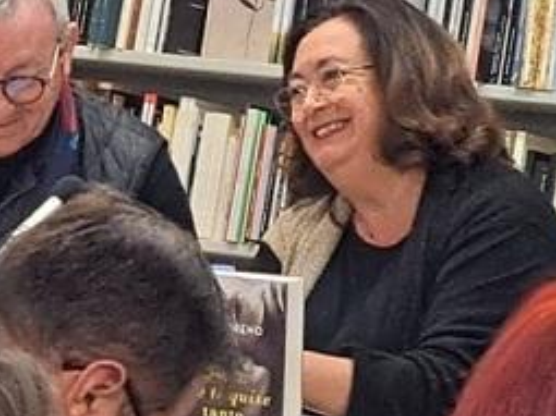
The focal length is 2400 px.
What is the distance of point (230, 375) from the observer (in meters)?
2.75

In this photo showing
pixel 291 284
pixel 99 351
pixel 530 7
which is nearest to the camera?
pixel 99 351

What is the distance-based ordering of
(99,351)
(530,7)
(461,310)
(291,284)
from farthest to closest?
(530,7) > (461,310) > (291,284) > (99,351)

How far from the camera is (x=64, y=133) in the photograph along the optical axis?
137 inches

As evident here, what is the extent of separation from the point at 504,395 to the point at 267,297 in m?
1.12

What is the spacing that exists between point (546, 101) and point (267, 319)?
1635 mm

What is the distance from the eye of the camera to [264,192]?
180 inches

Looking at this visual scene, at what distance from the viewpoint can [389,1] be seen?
3498mm

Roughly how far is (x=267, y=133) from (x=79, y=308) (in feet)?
7.93

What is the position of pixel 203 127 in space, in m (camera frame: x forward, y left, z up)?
(4.64, 0.14, 0.16)

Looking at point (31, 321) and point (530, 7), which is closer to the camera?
point (31, 321)

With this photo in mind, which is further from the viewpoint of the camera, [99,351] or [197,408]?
[197,408]

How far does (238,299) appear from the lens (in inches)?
110

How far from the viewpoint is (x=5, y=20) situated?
11.0 feet

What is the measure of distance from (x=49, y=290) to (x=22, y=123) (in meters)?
1.27

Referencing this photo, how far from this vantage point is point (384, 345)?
11.0ft

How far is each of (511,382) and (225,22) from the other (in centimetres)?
302

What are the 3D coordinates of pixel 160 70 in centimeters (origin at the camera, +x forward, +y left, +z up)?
(483, 24, 28)

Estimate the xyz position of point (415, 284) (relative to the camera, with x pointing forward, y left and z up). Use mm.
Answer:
(3342, -190, -106)

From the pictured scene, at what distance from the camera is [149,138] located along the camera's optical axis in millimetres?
3531

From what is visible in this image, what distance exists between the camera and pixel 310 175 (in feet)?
11.6

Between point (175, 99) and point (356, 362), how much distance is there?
1.72 m

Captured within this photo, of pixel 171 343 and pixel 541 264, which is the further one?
pixel 541 264
